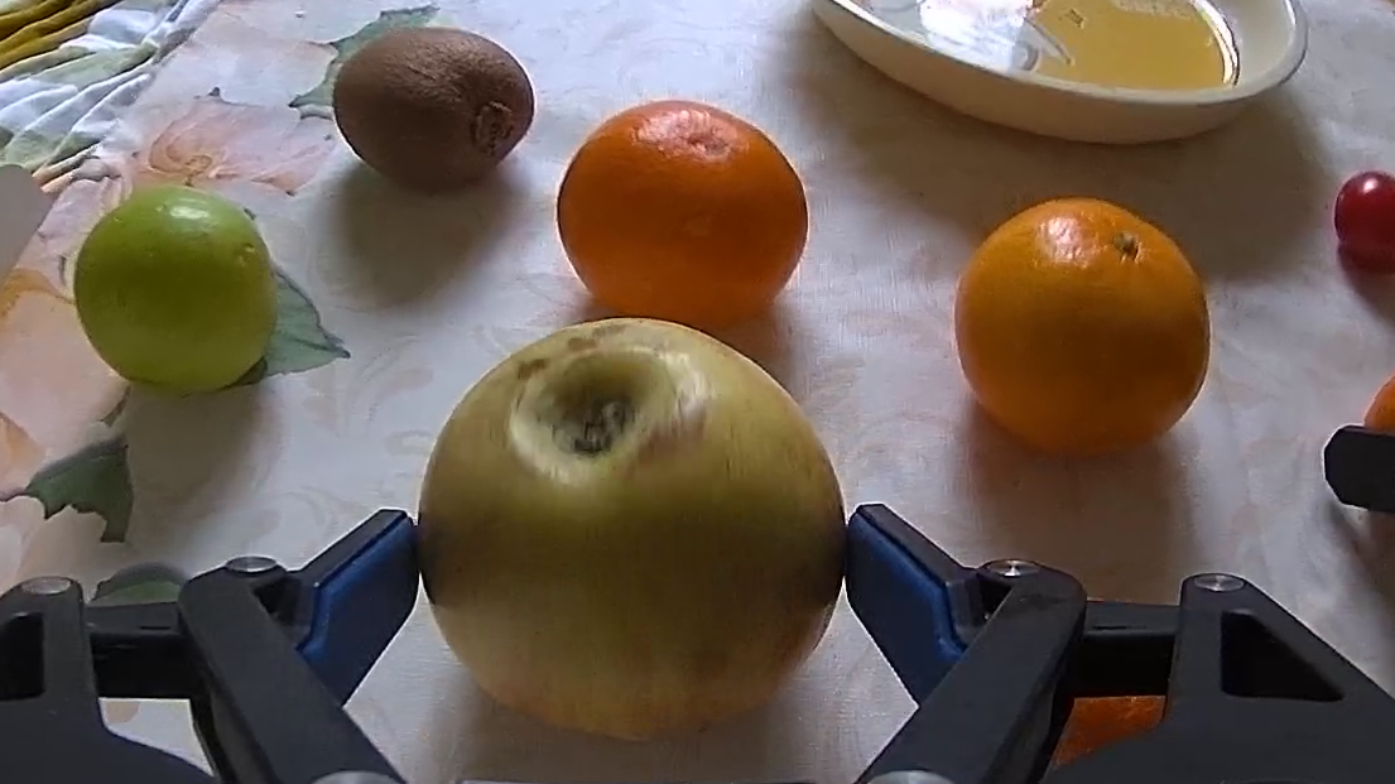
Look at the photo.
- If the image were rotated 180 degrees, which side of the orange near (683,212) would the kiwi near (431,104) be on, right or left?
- Right.
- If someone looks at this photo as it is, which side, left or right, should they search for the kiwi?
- Left.
